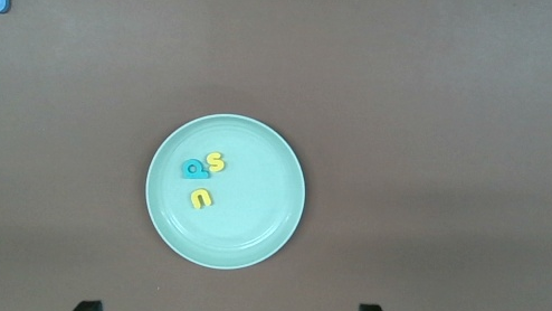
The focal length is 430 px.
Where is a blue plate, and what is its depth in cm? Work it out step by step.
Location: (256, 194)
Edges: (146, 191), (304, 191)
Size in pixels = 304 - 146 = 158 px
Actual size ≈ 19.7 cm
Distance from the camera = focal length · actual size / size in pixels = 430 · 19.7 / 158 = 53.6 cm
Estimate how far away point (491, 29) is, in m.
0.53
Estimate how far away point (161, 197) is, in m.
0.55
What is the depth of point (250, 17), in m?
0.53
